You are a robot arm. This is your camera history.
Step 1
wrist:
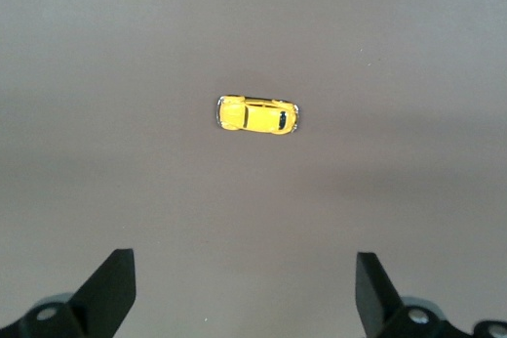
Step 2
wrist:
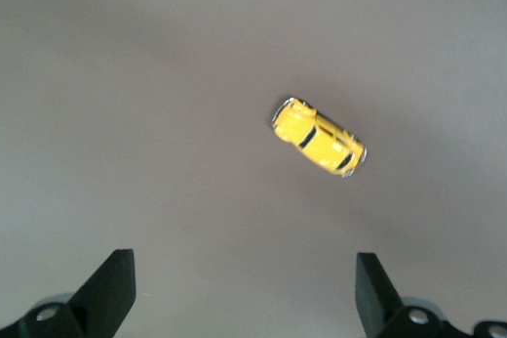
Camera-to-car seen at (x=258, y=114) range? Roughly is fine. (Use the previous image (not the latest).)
Around 50 cm

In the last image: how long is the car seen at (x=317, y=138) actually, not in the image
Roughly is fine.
Around 11 cm

